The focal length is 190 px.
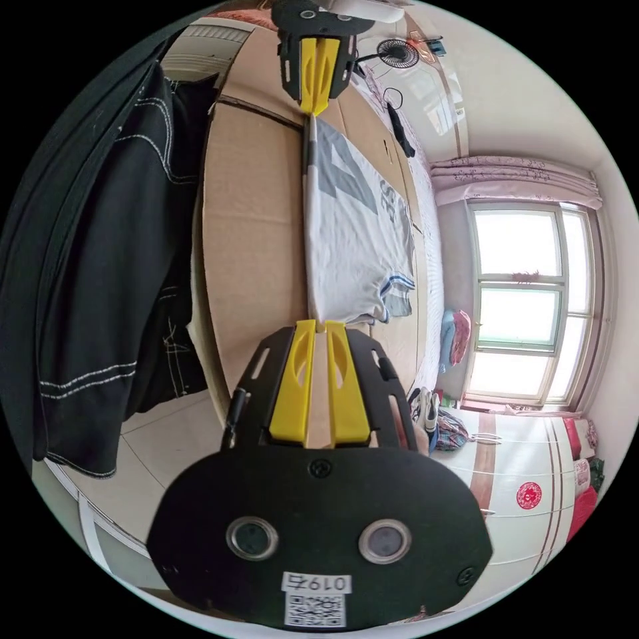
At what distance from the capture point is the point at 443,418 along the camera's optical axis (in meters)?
2.016

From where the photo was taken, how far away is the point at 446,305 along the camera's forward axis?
263.2cm

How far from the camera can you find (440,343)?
7.511ft

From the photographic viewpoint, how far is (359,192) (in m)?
0.357

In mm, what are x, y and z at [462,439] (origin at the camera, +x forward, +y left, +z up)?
(1657, -1792, -1451)

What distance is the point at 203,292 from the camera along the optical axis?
0.162 meters

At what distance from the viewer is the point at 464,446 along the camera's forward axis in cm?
161.0

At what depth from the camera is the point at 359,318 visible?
0.353 meters

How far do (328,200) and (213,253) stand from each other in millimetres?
221

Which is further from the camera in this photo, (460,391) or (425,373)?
(460,391)

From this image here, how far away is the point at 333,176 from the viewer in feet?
0.949

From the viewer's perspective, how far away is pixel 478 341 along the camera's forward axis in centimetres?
258.7

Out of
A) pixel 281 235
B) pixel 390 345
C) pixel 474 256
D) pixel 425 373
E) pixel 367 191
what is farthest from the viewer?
pixel 474 256

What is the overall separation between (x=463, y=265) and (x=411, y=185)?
88.45 inches

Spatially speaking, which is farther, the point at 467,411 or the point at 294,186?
the point at 467,411

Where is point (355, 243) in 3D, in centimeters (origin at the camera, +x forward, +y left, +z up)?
(35.0, -7.2, 16.0)

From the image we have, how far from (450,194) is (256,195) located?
10.485 ft

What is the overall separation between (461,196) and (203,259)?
333.3 cm

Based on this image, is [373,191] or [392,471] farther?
[373,191]

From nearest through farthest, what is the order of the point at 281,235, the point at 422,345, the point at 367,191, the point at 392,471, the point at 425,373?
1. the point at 392,471
2. the point at 281,235
3. the point at 367,191
4. the point at 422,345
5. the point at 425,373

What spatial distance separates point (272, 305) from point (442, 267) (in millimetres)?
3128

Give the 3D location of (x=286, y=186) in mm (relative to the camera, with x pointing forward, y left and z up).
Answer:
(224, 48, 198)

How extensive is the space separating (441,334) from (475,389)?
1.741m
